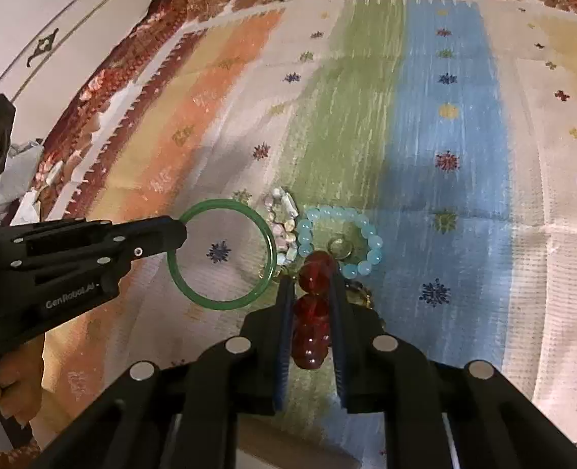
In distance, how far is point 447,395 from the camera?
6.4 cm

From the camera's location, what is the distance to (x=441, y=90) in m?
0.278

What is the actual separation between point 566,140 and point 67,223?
16.79 inches

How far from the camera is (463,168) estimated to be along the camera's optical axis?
23.6 cm

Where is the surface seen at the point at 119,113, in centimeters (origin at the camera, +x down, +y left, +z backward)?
(-22.6, 33.6, -51.3)

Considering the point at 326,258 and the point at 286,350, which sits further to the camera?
the point at 326,258

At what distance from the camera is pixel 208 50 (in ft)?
1.615

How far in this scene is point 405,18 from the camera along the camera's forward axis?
355mm

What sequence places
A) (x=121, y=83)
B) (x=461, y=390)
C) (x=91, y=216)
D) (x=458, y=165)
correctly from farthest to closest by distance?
(x=121, y=83) > (x=91, y=216) > (x=458, y=165) > (x=461, y=390)

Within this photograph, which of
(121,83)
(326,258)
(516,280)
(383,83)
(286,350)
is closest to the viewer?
(286,350)

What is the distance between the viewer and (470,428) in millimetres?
51

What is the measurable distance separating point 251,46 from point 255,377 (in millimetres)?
505

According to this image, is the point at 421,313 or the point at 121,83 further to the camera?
the point at 121,83

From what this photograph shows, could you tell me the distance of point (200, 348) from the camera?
0.253 m

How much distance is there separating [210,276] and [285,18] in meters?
0.453

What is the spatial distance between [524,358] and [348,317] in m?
0.171

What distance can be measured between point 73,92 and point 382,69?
0.873 metres

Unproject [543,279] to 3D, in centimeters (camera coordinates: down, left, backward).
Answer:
(3.9, -18.9, -17.5)

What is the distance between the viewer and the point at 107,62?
68.0cm

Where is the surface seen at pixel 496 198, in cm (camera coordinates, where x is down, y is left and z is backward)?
(-2.7, -17.1, -21.5)

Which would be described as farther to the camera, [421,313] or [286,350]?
[421,313]

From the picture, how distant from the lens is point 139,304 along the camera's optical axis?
0.290m

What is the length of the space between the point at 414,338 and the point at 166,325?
0.706 feet
